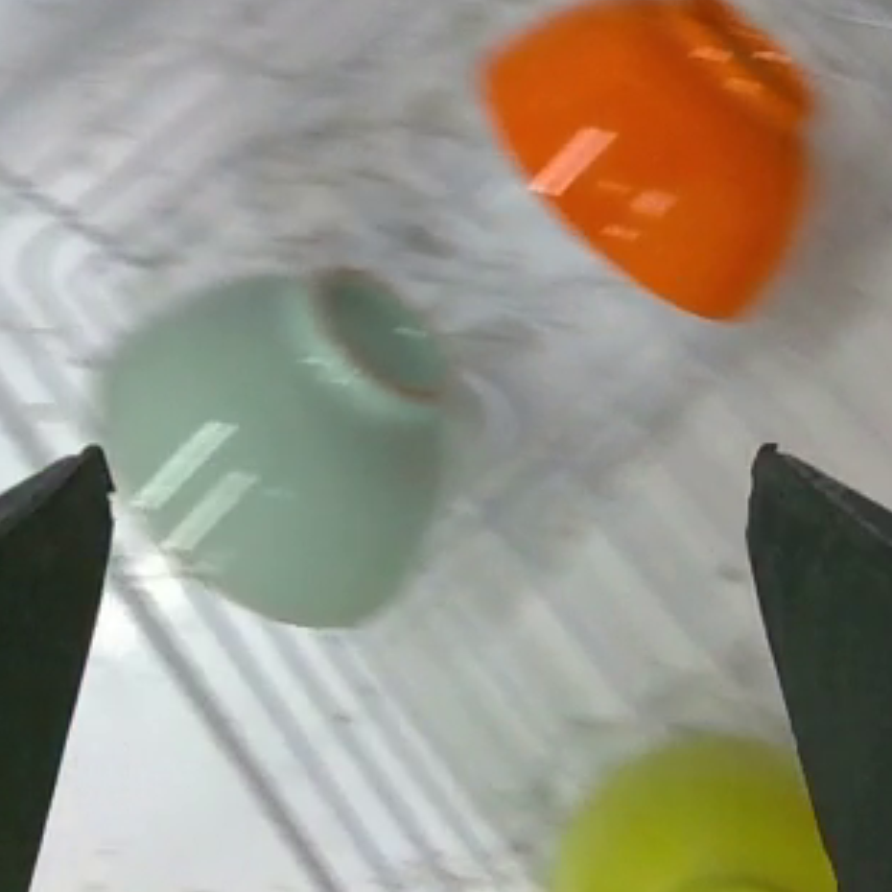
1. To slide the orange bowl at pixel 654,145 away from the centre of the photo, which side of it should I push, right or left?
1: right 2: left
2
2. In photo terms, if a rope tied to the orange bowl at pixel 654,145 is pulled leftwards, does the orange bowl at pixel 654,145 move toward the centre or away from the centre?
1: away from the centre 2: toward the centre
2
